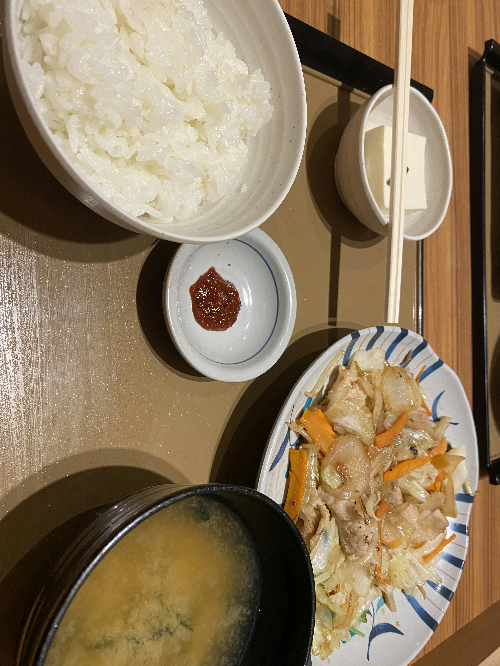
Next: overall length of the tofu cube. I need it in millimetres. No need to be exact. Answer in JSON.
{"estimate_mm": 54}
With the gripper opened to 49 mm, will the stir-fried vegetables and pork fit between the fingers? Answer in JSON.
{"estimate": false}
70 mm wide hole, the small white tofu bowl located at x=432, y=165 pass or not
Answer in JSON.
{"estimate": false}
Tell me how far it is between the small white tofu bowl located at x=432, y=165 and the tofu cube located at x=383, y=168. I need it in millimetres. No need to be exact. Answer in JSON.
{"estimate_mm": 59}
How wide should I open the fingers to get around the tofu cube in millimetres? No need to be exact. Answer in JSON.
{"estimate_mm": 37}
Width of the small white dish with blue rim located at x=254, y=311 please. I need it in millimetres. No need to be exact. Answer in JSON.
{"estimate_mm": 78}
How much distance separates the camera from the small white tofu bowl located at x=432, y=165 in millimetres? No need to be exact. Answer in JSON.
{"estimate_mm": 379}
